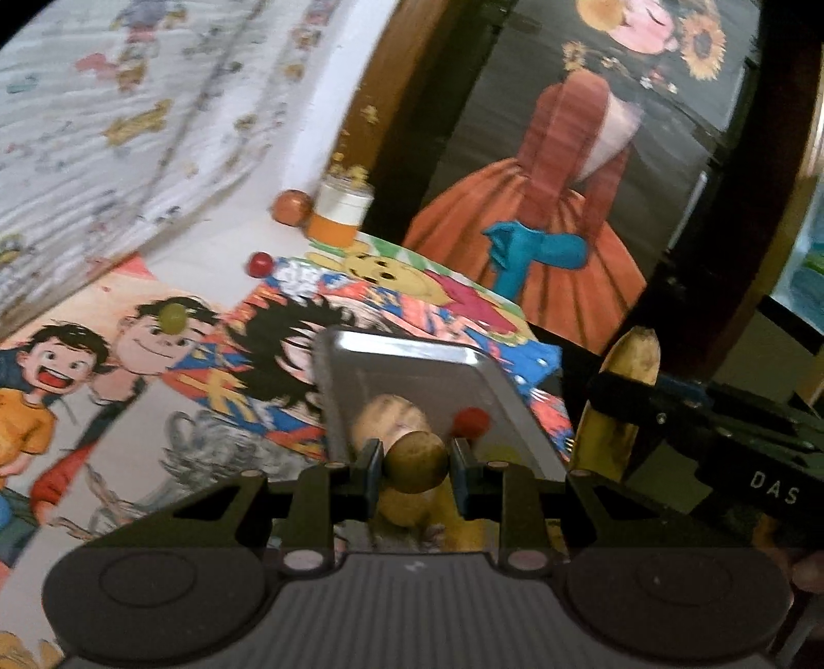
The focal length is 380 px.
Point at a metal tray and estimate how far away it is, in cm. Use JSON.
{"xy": [407, 355], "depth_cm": 39.2}
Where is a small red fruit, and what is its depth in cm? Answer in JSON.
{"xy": [470, 420], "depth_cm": 30.9}
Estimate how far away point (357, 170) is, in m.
0.47
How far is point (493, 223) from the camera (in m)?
0.83
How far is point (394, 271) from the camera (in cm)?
58.7
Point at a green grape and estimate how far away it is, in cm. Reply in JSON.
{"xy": [172, 318], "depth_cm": 26.8}
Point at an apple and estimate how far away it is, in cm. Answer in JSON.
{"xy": [292, 207], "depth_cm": 56.5}
